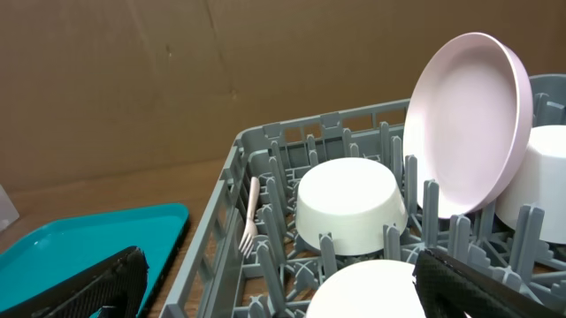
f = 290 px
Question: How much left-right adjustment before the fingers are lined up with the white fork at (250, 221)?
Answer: Left by 4.0 cm.

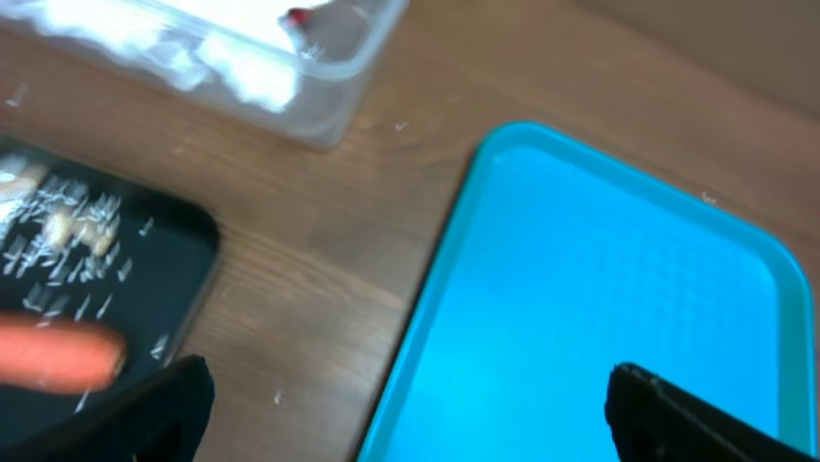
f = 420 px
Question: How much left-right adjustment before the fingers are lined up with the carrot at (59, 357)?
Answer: Left by 17.6 cm.

